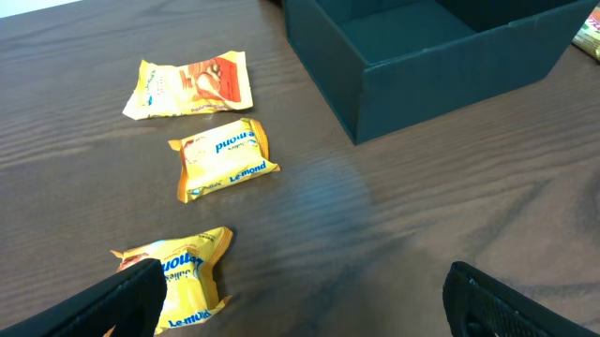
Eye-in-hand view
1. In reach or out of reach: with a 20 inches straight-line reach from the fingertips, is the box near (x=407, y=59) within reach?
Yes.
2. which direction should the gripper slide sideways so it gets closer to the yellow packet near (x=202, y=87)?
Left.
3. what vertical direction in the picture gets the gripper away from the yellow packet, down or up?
Down.
